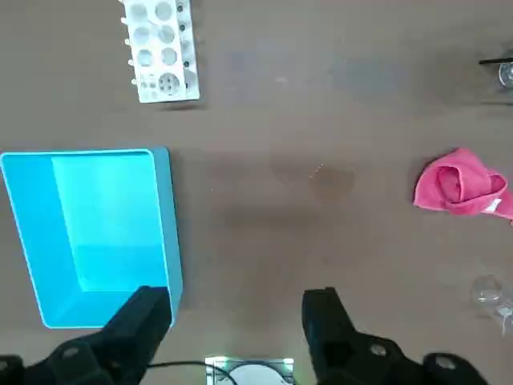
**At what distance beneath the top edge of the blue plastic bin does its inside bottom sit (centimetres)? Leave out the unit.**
9.7

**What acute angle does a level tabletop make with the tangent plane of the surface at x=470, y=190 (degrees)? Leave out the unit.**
8

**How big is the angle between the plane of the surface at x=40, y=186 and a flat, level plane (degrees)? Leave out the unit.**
86

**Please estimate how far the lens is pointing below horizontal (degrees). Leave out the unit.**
74

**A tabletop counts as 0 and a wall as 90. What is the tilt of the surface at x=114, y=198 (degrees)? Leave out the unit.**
1

